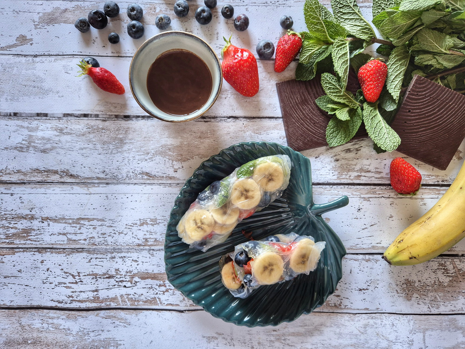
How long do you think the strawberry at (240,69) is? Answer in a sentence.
The longest visible dimension of the strawberry at (240,69) is 62 mm.
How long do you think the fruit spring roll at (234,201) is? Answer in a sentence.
The longest visible dimension of the fruit spring roll at (234,201) is 119 mm.
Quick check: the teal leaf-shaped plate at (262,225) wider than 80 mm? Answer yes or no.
Yes
